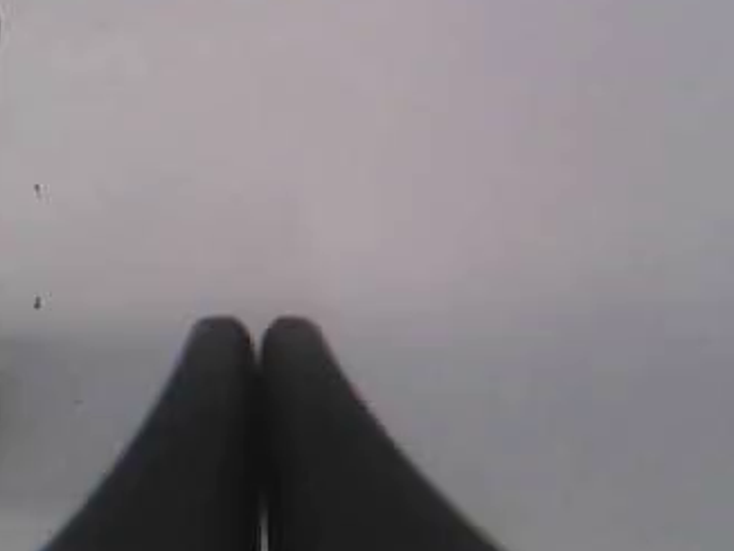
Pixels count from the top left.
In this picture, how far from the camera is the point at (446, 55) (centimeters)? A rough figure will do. 49 cm.
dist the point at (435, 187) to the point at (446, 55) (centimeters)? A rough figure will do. 10 cm.
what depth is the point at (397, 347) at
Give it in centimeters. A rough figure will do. 36 cm.
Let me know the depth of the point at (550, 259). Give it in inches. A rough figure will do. 16 in.
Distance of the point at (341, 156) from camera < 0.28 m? Nope.
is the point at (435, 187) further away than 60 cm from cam Nope.
